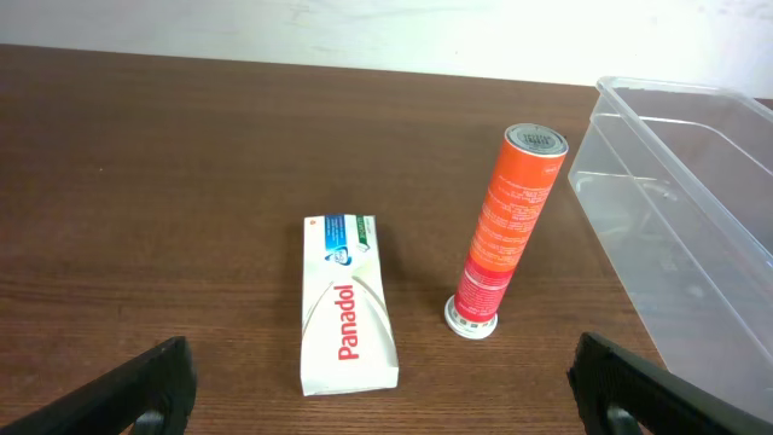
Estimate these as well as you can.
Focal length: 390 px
If I rotate the picture 270 degrees clockwise, is the gripper below or above the white cap seen at [474, 330]?
=> below
If the white cap seen at [474, 330] were moved farther out on its current side of the gripper, which way would it go in the image, left or right?
=> right
